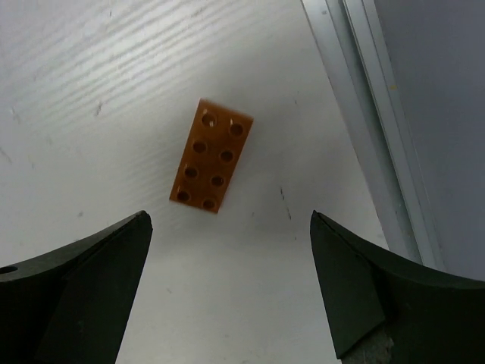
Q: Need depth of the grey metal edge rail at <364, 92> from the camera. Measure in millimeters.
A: About 180mm.
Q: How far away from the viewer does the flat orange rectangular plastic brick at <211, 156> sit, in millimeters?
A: About 172mm from the camera.
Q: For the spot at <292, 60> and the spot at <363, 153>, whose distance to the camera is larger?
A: The spot at <363, 153> is deeper.
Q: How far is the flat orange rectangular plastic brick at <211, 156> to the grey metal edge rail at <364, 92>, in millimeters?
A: Looks like 101mm.
